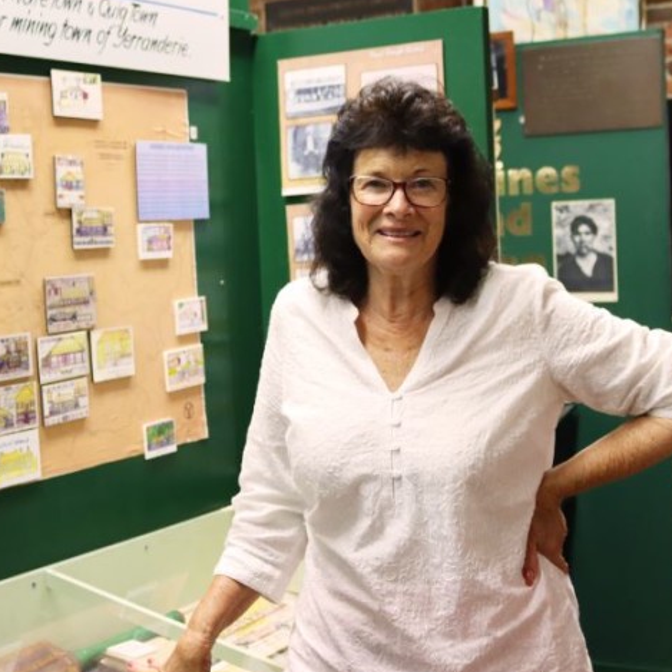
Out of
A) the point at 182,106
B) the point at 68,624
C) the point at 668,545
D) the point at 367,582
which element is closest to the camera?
the point at 367,582

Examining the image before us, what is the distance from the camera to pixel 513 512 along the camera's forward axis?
169cm

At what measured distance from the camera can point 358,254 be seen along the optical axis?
1.87 meters

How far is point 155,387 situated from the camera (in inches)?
117

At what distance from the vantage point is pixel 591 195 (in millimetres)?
4164

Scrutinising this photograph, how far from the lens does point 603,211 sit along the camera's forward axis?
4141mm

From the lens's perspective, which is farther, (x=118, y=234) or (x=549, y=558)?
(x=118, y=234)

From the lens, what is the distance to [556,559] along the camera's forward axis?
175 centimetres

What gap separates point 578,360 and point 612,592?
111 inches

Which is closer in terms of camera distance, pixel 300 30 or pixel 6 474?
pixel 6 474

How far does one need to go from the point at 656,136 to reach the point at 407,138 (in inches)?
99.9

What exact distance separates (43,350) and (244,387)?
75 centimetres

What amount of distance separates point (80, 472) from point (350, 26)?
1.39 meters

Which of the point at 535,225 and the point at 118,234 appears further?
the point at 535,225

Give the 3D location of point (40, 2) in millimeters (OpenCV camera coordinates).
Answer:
(-644, -728, 2556)

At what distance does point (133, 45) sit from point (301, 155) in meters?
0.64

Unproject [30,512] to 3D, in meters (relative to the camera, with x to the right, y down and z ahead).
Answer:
(-0.69, 0.40, 2.65)

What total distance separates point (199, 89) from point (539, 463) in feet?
5.68

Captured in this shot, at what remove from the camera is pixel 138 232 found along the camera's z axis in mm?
2899

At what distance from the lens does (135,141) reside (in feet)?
9.44

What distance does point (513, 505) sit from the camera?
1.69 metres

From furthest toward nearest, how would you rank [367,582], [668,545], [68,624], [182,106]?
[668,545]
[182,106]
[68,624]
[367,582]

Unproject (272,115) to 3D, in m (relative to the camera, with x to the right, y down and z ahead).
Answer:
(-0.18, -0.62, 3.29)
